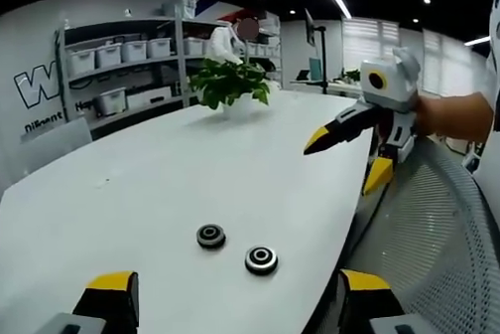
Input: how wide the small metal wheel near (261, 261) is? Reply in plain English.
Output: Around 0.042 m, I'd say.
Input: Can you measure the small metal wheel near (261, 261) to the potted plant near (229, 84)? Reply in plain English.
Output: 0.785 m or so.
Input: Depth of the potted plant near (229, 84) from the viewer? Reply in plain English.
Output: The depth is 0.845 m.
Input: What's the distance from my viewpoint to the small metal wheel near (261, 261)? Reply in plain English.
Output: It's about 0.258 m away.
